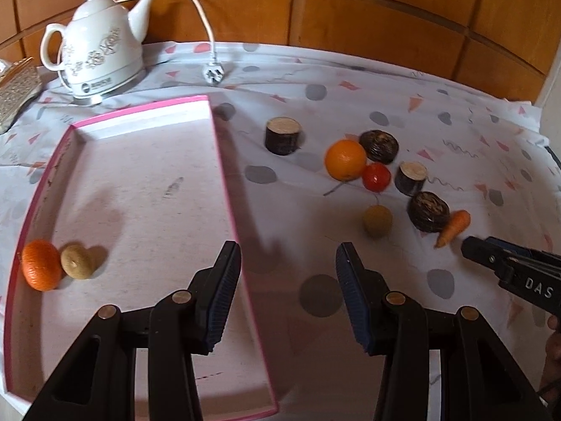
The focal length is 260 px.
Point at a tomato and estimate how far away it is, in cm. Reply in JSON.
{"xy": [377, 177], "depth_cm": 23.5}
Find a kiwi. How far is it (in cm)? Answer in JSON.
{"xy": [78, 261], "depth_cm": 12.9}
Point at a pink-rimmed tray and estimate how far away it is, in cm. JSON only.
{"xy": [163, 166], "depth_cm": 23.1}
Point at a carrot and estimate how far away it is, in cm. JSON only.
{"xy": [452, 228], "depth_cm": 20.5}
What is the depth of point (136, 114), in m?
0.258
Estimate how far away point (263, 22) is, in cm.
42.7
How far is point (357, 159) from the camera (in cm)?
23.2
